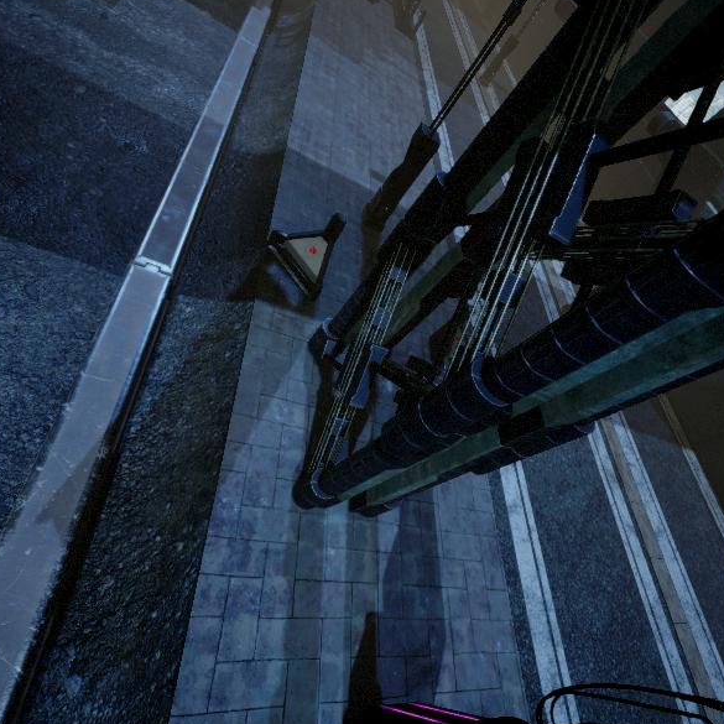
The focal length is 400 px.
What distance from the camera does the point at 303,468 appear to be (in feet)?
19.4

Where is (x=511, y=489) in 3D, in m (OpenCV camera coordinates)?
(2.99, 2.55, 7.90)

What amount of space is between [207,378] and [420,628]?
16.2ft

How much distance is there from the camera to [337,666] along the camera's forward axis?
16.0ft

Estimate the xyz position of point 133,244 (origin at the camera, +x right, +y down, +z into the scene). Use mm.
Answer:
(-4383, -2248, 7583)

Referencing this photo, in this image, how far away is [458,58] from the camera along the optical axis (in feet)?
75.5

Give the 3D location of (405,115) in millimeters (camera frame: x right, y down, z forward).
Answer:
(1598, -9127, 14693)

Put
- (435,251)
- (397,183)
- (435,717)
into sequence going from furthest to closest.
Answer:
(435,251) → (397,183) → (435,717)

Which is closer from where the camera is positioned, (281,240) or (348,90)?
(281,240)

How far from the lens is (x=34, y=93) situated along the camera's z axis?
8.15m

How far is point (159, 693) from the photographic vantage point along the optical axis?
416cm

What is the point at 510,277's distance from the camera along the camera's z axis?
309cm

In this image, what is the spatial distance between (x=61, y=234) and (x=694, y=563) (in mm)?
15663

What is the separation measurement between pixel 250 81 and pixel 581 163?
43.6 ft

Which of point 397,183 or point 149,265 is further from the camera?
point 397,183

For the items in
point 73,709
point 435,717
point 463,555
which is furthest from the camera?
point 463,555

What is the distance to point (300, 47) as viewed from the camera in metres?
13.8

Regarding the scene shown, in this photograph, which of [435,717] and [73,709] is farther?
[73,709]

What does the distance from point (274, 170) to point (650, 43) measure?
7898 mm

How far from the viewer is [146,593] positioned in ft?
15.8

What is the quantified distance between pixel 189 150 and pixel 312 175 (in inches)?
109

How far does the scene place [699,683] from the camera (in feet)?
25.7

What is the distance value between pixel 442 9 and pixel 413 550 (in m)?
35.3
